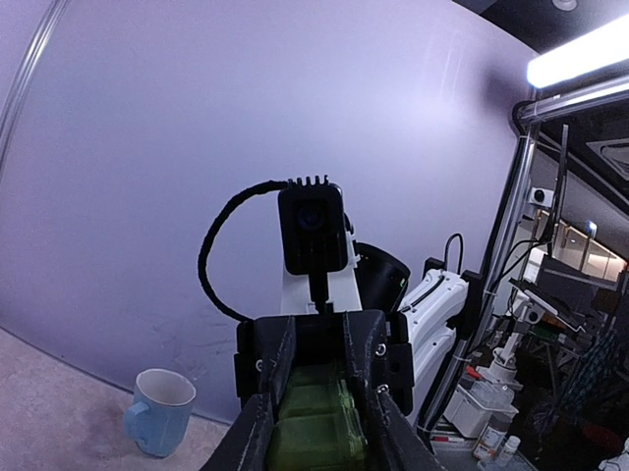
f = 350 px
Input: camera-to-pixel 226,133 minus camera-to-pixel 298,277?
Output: Compared with pixel 298,277, pixel 226,133 is farther from the lens by 351 mm.
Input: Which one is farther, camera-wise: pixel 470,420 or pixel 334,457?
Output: Of the pair pixel 470,420 and pixel 334,457, the one farther out is pixel 470,420.
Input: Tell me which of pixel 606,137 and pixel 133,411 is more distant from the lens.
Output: Given pixel 606,137 and pixel 133,411, the farther one from the lens is pixel 606,137.
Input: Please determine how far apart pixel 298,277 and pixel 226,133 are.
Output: The estimated distance from pixel 226,133 to pixel 298,277 is 426 mm.
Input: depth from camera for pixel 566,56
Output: Pixel 566,56 lies at roughly 407 mm from the camera.
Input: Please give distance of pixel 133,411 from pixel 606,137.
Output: As the crow flies, pixel 133,411 to pixel 606,137 is 4112 mm.
